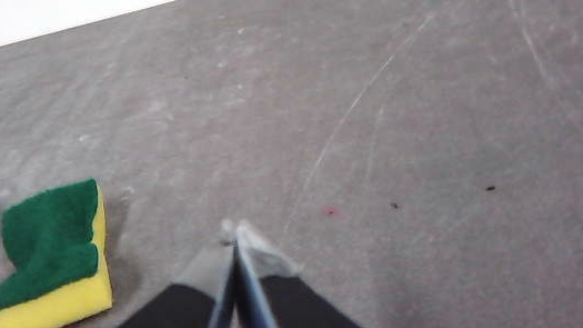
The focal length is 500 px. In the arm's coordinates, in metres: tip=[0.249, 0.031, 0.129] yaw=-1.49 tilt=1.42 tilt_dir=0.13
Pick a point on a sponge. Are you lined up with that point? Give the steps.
Sponge: at (50, 258)
Where the gripper would land if lowered straight down: below the image
Error right in the image ≈ -0.132 m
Error up in the image ≈ 0.114 m
Image right, in the arm's axes = (cos(yaw), sin(yaw)) = (cos(-1.49), sin(-1.49)) = (0.081, -0.997)
Image up, in the arm's axes = (-sin(yaw), cos(yaw)) = (0.997, 0.081)
Move = error right × image right + error up × image up = -0.132 × (0.081, -0.997) + 0.114 × (0.997, 0.081) = (0.103, 0.141) m
Goal = tip + move = (0.249, 0.031) + (0.103, 0.141) = (0.352, 0.172) m
Distance to move = √(0.103² + 0.141²) = 0.175 m
Lined up (within 0.02 m)? 0.175 ≥ 0.02, so no
